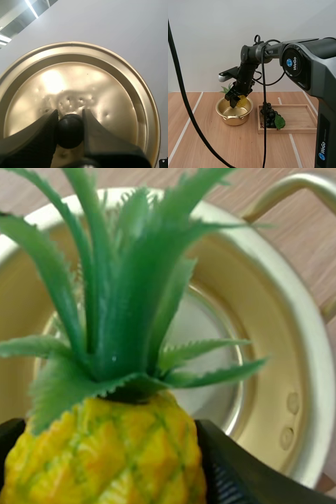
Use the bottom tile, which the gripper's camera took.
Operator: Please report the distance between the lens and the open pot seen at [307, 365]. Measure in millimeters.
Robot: 130 mm
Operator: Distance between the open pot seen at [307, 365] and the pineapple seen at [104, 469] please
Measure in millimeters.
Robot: 89 mm
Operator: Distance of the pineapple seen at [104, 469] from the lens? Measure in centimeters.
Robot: 7.6 cm
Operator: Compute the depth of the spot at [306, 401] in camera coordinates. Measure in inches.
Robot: 5.2 in
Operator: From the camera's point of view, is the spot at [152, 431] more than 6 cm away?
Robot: Yes
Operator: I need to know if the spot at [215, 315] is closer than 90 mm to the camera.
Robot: No
